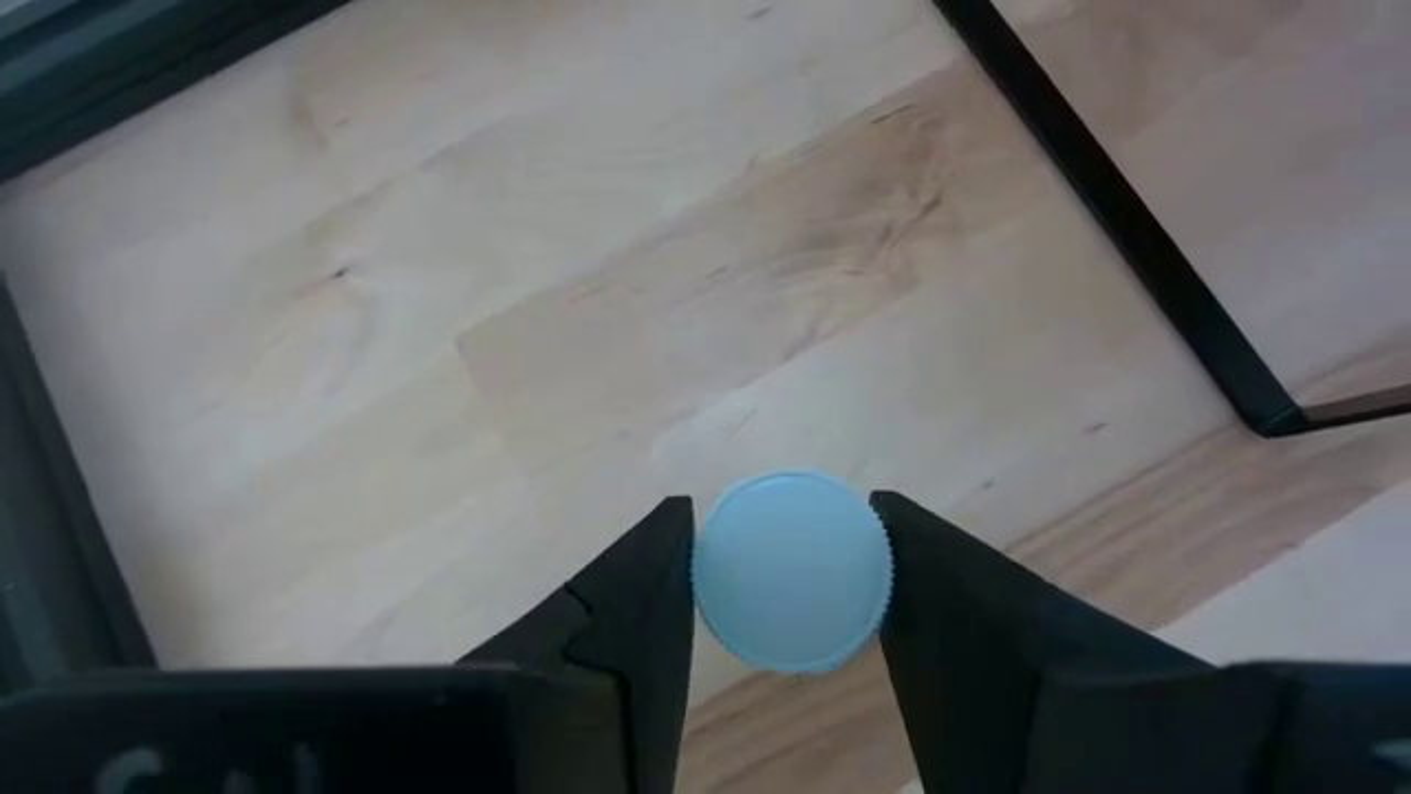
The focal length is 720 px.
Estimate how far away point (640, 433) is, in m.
0.16
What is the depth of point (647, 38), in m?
0.18
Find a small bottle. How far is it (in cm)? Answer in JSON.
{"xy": [792, 572], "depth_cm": 9.1}
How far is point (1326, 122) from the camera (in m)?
0.17
